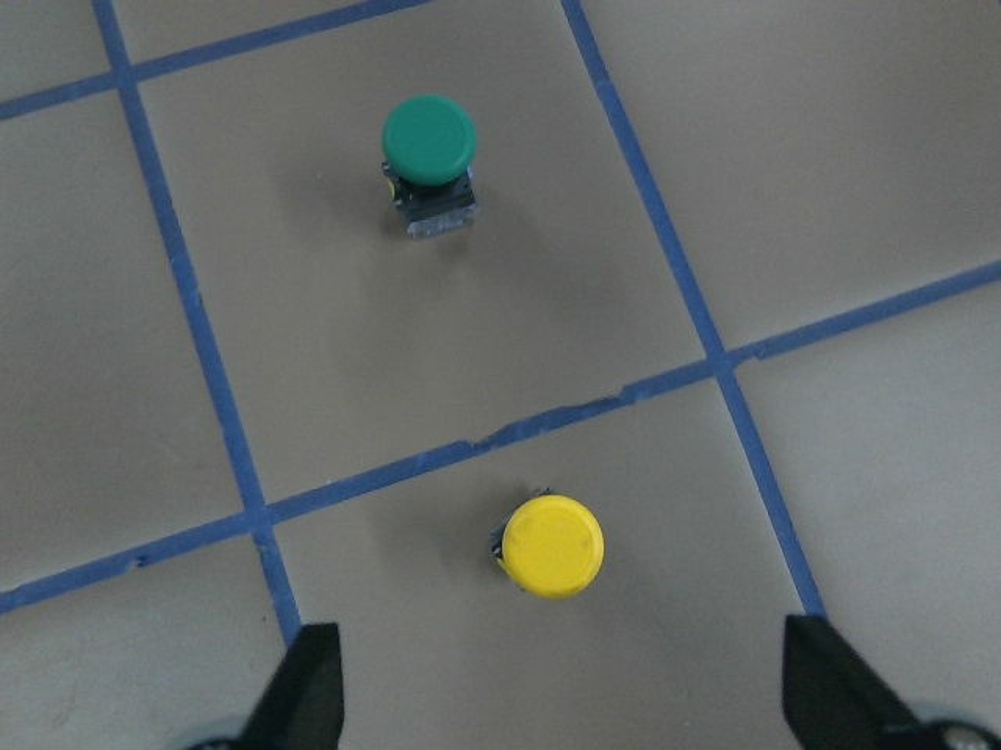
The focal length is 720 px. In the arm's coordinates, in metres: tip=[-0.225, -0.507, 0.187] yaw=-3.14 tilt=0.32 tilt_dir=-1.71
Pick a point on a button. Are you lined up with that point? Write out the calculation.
Button: pixel (552, 544)
Where the gripper would land: (513, 587)
Error right in the image ≈ 0.012 m
Error up in the image ≈ 0.021 m
Image right, in the arm's axes = (cos(yaw), sin(yaw)) = (cos(-3.14), sin(-3.14)) = (-1.000, -0.002)
Image up, in the arm's axes = (-sin(yaw), cos(yaw)) = (0.002, -1.000)
Move = error right × image right + error up × image up = 0.012 × (-1.000, -0.002) + 0.021 × (0.002, -1.000) = (-0.012, -0.021) m
New position = tip + move = (-0.225, -0.507) + (-0.012, -0.021) = (-0.237, -0.528) m
Distance to move = √((-0.012)² + (-0.021)²) = 0.024 m
Lined up (within 0.02 m)? 0.024 ≥ 0.02, so no
